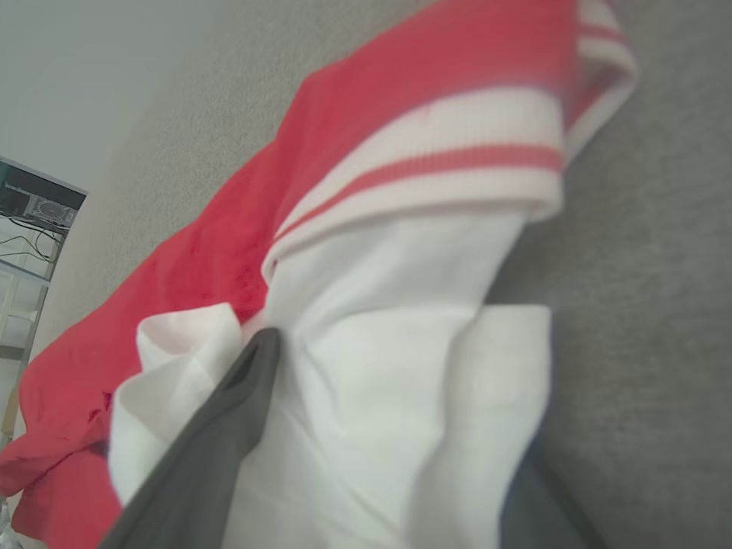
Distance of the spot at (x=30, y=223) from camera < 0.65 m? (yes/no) No
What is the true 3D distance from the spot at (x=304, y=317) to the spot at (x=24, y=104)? 956 mm
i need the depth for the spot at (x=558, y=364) 66 mm
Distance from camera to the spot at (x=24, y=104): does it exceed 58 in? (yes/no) No
